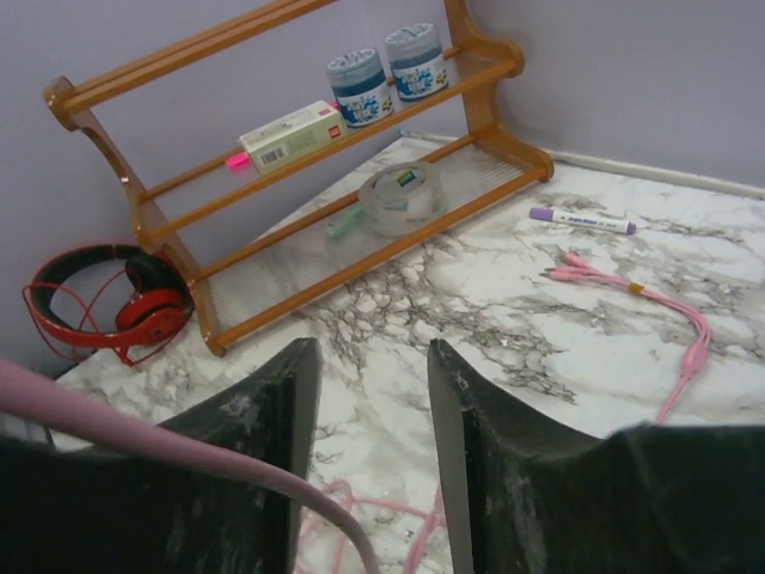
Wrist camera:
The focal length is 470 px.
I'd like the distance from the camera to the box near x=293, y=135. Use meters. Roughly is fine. The box near x=293, y=135 sits about 0.52 meters away.
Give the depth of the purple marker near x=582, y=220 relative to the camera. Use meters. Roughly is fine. Depth: 0.55 meters.
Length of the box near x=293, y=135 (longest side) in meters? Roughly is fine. Best guess, 0.11 meters.
